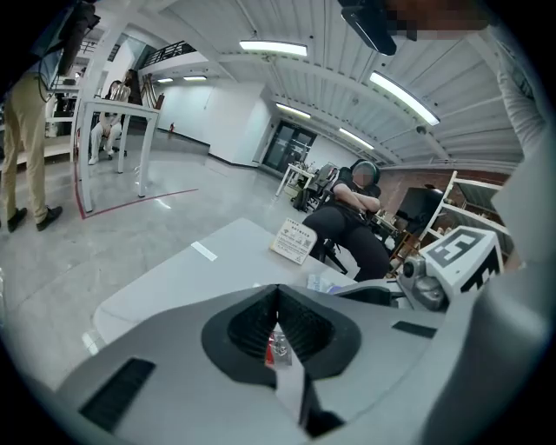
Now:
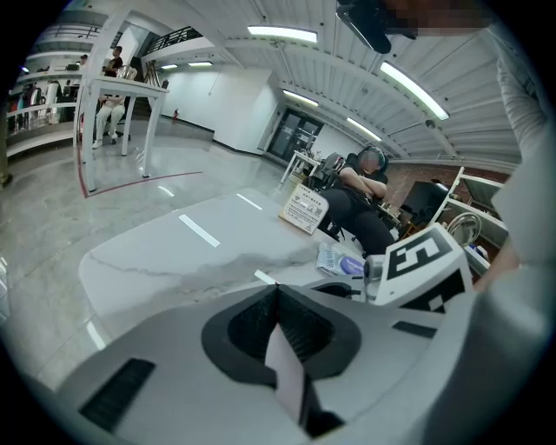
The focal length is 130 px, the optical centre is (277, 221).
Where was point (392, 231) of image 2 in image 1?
[387, 241]
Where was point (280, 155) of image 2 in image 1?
[275, 166]
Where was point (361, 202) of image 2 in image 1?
[355, 219]
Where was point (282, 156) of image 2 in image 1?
[277, 167]
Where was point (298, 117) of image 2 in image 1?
[291, 129]
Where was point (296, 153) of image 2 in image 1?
[290, 166]
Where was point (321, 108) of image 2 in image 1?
[313, 119]
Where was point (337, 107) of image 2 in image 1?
[329, 118]
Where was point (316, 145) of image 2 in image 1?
[310, 156]
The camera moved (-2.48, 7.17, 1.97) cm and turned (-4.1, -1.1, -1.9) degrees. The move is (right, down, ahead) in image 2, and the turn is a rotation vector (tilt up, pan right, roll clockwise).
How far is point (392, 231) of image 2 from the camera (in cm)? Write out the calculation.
In image 1: (387, 241)
Lens distortion: too large to triangulate
Estimated depth ≈ 144.4 cm
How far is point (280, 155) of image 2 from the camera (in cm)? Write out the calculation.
In image 1: (275, 166)
Lens distortion: small
Corrected for the turn = (275, 166) rotated by (4.1, 1.1, 1.9) degrees = (280, 155)
Shift in x = 280 − 280 = 0 px, too small to triangulate
Estimated depth ≈ 504.3 cm
